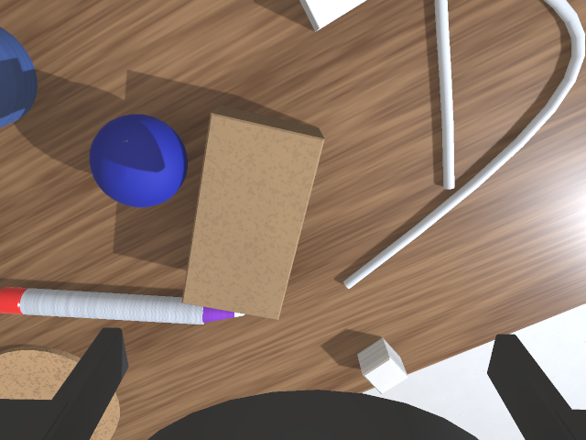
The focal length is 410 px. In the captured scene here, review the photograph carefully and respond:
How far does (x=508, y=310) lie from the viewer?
0.821 feet

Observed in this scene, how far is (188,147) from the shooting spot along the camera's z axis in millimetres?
209

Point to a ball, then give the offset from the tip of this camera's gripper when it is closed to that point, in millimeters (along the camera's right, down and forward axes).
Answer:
[138, 160], offset (-68, -61, 54)

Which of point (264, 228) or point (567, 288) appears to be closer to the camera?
point (264, 228)

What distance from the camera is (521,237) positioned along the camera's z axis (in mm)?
233

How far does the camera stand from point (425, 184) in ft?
0.721

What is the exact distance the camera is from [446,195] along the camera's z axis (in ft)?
0.729

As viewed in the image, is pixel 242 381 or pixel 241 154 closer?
pixel 241 154

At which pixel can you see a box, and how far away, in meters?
(250, 211), 0.188 meters

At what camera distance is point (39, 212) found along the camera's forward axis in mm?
220

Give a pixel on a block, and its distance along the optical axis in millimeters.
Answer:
[382,366], 239 millimeters

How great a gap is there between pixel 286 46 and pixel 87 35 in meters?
0.093

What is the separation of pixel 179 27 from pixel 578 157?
213 millimetres

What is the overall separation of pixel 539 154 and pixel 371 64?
0.103 meters

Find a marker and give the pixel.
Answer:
(106,306)

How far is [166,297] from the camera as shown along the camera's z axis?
0.768ft

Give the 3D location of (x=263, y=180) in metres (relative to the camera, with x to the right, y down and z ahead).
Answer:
(-0.013, -0.018, 0.183)

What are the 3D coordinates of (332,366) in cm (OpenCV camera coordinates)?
(2.6, 9.4, 26.3)

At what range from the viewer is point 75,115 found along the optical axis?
0.202 meters

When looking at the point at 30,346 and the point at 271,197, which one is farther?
the point at 30,346

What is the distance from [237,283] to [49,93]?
0.130m
